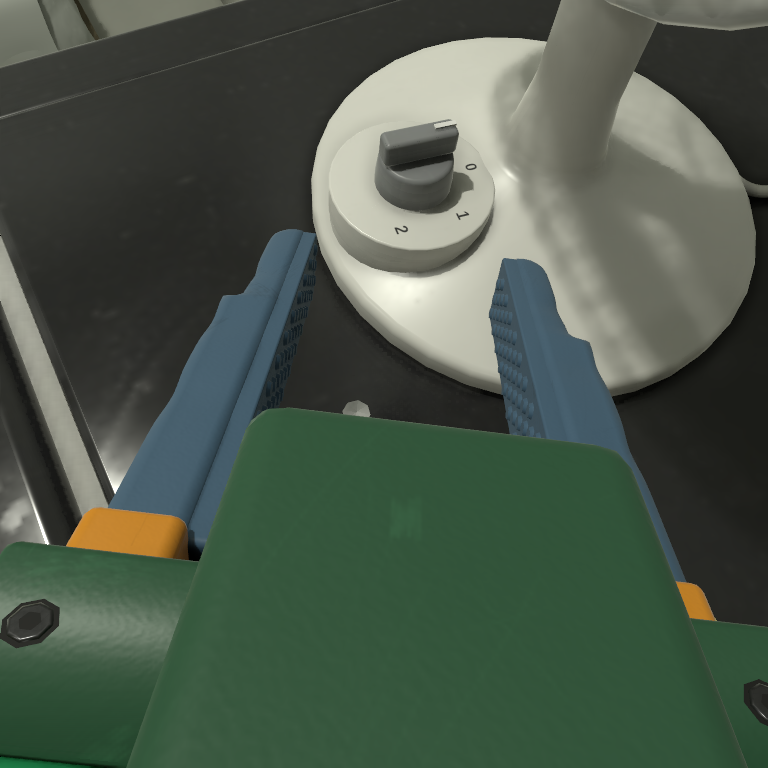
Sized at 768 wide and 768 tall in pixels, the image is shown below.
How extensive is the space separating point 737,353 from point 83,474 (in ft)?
0.932

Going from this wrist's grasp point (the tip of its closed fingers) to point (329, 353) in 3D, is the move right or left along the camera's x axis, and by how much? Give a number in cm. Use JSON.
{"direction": "left", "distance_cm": 2.9}

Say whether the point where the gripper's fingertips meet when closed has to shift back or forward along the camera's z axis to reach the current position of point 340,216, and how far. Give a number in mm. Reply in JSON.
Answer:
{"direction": "forward", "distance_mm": 92}

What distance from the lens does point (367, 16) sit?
364 millimetres

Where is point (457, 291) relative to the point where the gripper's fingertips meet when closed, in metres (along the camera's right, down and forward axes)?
(0.024, -0.009, 0.096)

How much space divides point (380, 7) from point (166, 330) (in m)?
0.236

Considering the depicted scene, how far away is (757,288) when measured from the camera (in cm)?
30.2

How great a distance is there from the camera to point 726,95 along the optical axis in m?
0.358

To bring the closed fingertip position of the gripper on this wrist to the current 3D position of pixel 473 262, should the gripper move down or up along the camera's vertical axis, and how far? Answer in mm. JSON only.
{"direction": "up", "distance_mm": 22}

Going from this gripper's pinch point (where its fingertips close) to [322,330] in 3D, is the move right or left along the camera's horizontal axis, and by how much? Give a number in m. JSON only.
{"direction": "left", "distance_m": 0.032}

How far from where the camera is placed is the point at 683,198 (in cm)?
28.7

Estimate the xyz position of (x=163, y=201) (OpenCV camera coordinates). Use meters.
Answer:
(-0.103, -0.085, 0.298)

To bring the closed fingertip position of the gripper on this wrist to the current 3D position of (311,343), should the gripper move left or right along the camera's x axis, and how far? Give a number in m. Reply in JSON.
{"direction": "left", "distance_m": 0.036}

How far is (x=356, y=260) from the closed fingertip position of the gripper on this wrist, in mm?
109

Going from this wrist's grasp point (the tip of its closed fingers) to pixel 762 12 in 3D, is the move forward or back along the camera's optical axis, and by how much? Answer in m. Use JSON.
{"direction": "back", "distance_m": 0.044}

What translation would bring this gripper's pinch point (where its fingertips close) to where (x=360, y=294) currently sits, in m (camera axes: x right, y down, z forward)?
(-0.015, -0.009, 0.101)

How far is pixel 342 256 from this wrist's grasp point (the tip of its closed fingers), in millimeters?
113

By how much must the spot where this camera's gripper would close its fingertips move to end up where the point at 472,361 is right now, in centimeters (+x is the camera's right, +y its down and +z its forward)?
(3.0, 1.9, 9.0)

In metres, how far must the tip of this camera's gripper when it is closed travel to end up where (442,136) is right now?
0.102

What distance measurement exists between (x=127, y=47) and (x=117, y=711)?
0.371 m
